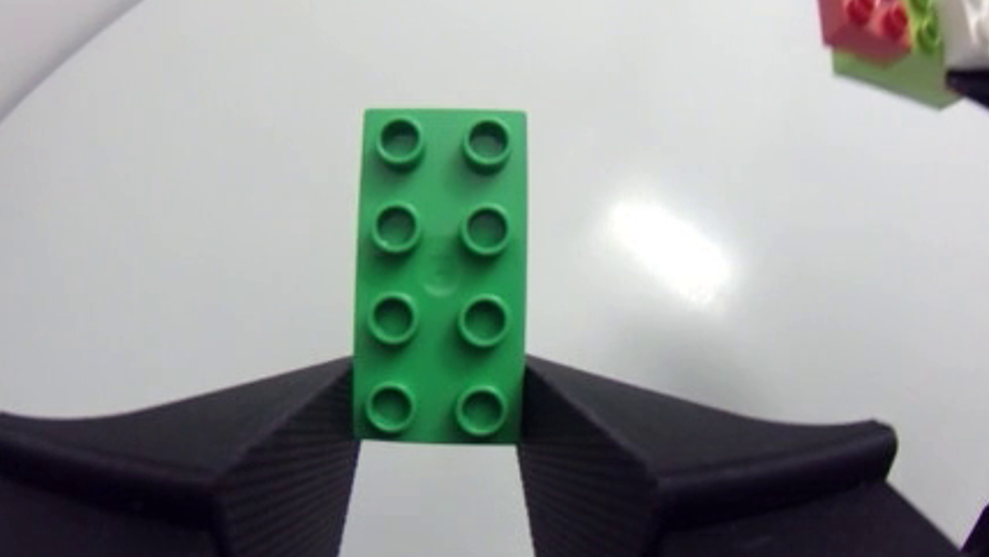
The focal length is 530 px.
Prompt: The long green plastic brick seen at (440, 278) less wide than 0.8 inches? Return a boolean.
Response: False

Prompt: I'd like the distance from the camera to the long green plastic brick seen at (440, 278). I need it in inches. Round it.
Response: 4 inches

